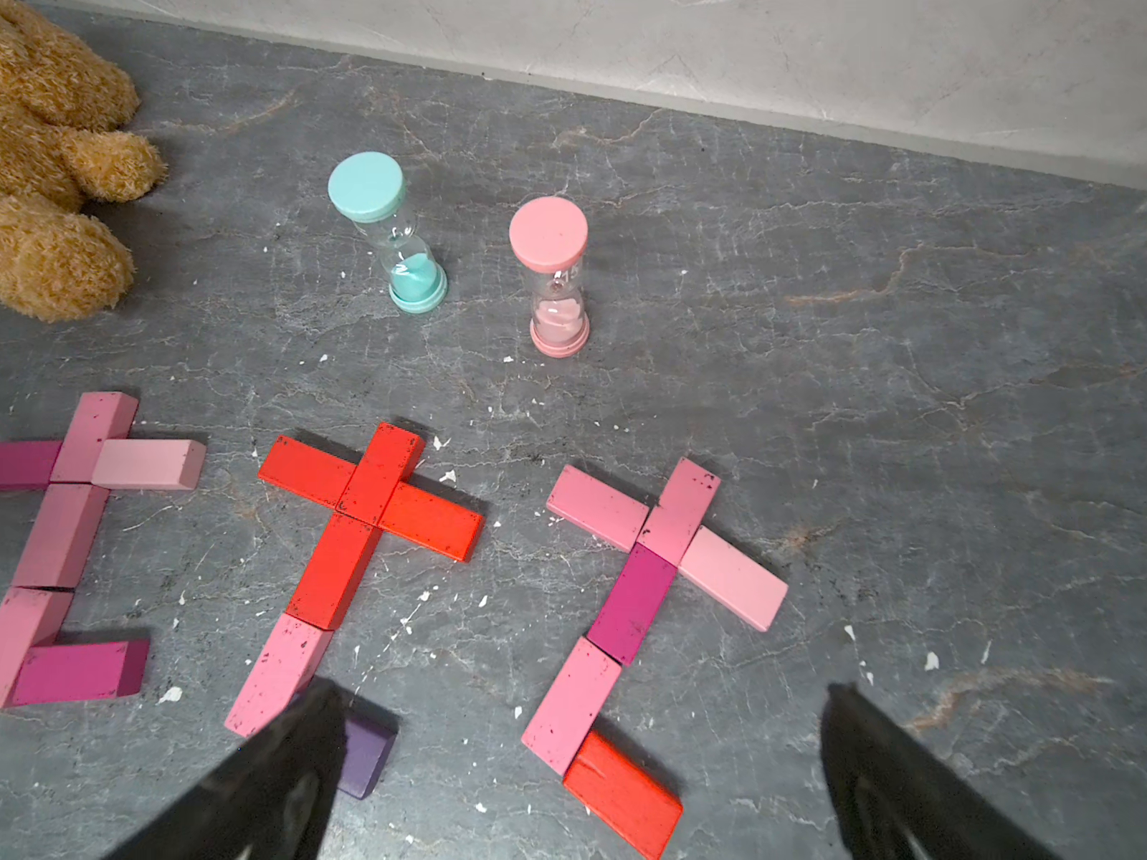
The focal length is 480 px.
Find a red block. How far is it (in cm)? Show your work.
Location: (330, 580)
Edges: (310, 560), (358, 583)
Size in pixels = √((358 - 310)² + (583 - 560)²) = 53 px
Physical size ≈ 3.3 cm
Depth = focal length · physical size / size in pixels = 480 · 3.3 / 53 = 29.9 cm
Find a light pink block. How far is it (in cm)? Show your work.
Location: (727, 575)
Edges: (718, 600), (748, 557)
Size in pixels = √((748 - 718)² + (600 - 557)²) = 52 px
Physical size ≈ 3.0 cm
Depth = focal length · physical size / size in pixels = 480 · 3.0 / 52 = 27.7 cm
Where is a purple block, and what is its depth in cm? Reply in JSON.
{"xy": [622, 625], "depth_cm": 28.0}
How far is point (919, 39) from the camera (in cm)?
37.7
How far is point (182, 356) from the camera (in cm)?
36.0
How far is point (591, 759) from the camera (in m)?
0.260
